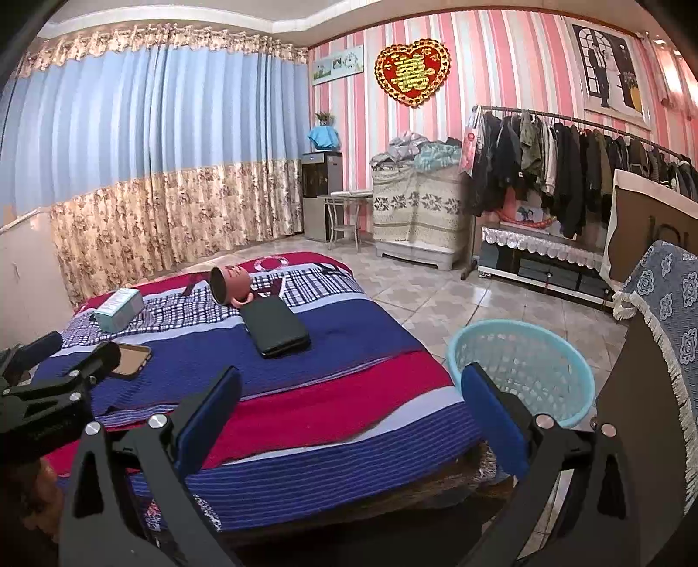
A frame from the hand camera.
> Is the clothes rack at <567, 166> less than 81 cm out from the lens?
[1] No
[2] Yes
1
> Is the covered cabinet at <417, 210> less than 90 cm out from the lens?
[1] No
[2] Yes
1
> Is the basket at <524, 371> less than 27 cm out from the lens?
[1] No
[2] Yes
1
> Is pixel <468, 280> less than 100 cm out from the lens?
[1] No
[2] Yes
1
